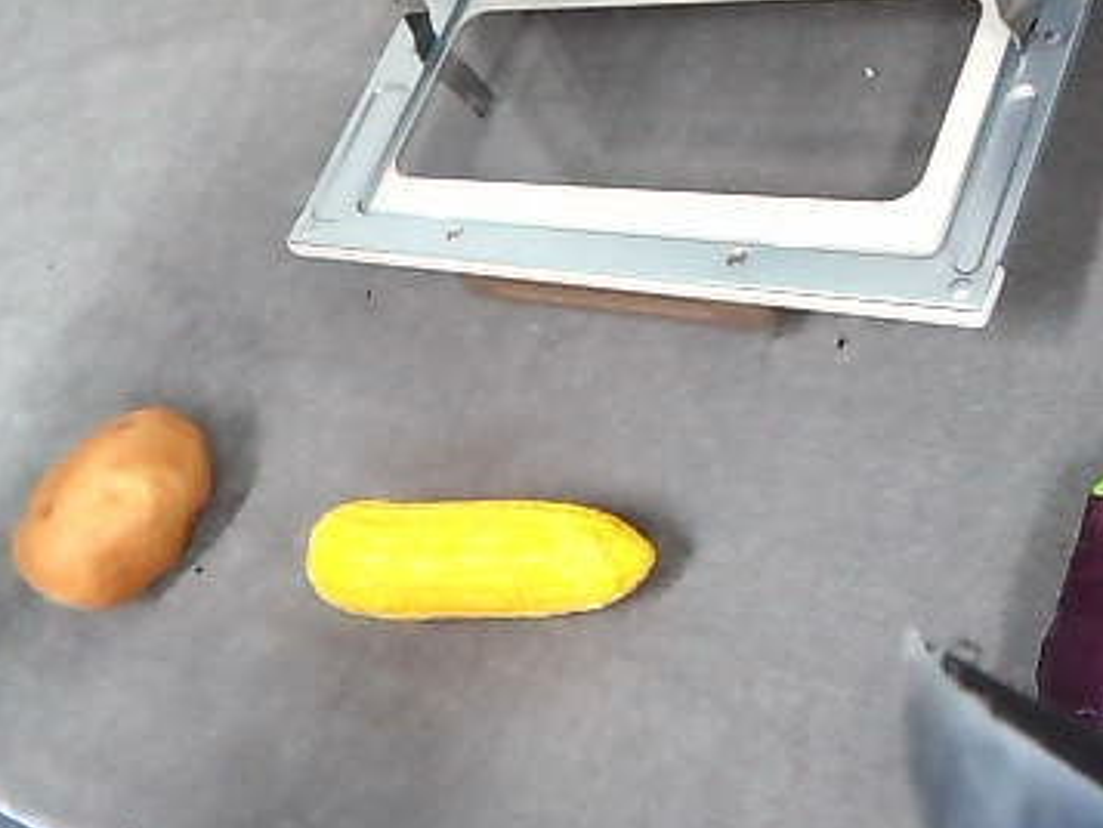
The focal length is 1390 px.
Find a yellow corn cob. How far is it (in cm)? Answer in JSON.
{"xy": [390, 560], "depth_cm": 49.1}
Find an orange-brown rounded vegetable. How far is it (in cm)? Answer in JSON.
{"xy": [109, 520], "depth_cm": 56.0}
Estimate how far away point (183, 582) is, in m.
0.59
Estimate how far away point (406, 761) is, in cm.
49.8
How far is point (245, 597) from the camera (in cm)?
56.8
